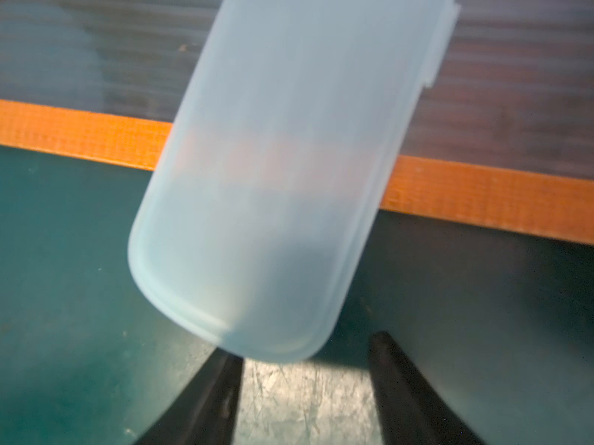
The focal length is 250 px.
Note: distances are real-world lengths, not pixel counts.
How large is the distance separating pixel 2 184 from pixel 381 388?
214 mm

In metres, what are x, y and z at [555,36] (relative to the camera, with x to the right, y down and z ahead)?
(0.108, -0.072, 0.100)

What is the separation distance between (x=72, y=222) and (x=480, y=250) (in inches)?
7.95

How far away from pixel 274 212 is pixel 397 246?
0.201ft

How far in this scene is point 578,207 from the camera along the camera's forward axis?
89 millimetres

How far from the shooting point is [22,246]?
0.137 m

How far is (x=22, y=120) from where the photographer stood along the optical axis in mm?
119

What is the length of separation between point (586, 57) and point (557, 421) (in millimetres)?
139

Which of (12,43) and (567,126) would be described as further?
(12,43)

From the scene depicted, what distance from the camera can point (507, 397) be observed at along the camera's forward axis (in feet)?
0.349

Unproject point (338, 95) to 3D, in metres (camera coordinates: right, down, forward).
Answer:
(0.015, -0.043, 0.088)

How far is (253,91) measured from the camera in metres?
0.094

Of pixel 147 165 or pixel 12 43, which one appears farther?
pixel 12 43

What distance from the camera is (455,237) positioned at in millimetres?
111

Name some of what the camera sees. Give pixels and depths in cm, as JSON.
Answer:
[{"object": "light-blue case", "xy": [271, 192], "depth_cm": 8.8}]

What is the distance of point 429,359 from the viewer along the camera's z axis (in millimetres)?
111

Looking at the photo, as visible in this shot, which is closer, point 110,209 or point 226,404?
point 226,404

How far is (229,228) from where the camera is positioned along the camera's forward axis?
0.295 feet
